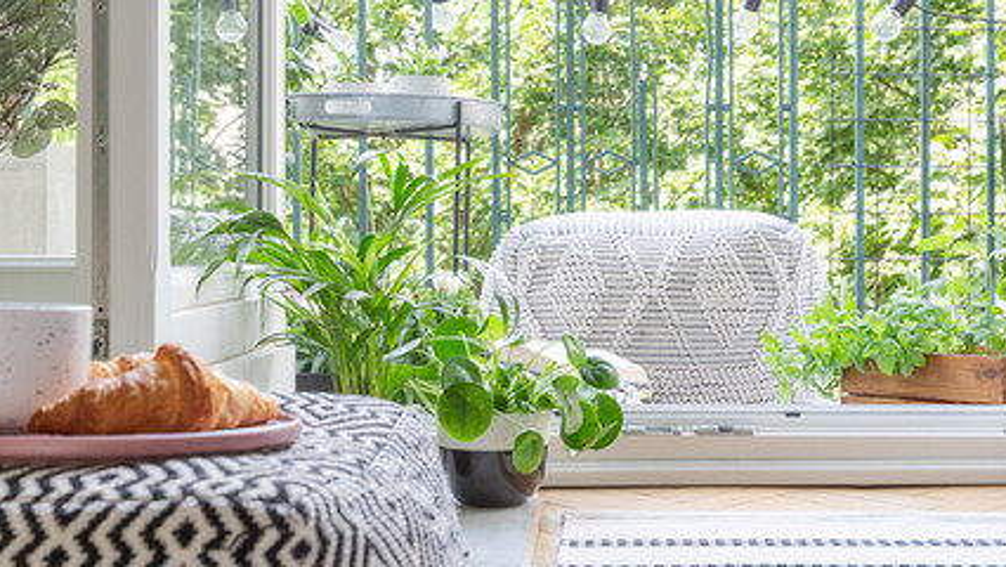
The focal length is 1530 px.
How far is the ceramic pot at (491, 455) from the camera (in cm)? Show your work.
Edge pixels: (442, 460), (545, 460)
Real size ≈ 15.2 cm
Size in pixels = 545 − 442 = 103 px
Depth = focal length × real size / size in pixels = 1530 × 15.2 / 103 = 225.8 cm
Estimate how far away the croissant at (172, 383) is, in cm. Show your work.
Edge pixels: (29, 421), (284, 413)
Real size ≈ 15.2 cm
Size in pixels = √((284 − 29)² + (421 − 413)²) = 255 px
Depth = focal length × real size / size in pixels = 1530 × 15.2 / 255 = 91.2 cm
